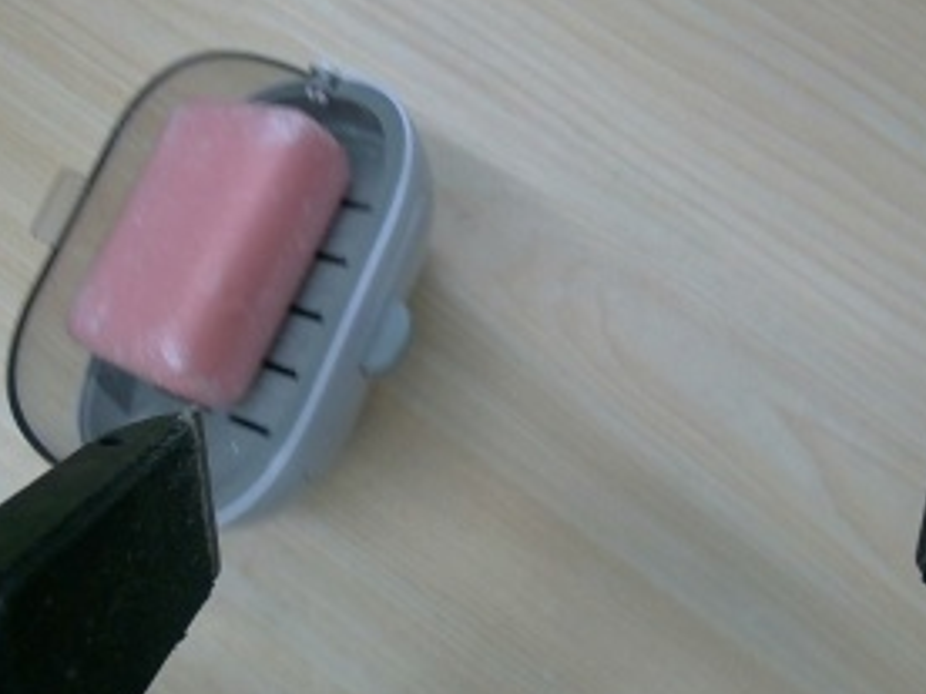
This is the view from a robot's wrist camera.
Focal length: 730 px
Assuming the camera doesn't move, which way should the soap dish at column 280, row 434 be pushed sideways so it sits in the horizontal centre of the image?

Right.

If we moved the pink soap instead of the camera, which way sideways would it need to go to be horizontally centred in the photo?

Right.

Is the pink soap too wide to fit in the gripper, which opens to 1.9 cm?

Yes.

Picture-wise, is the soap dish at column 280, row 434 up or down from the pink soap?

Down.

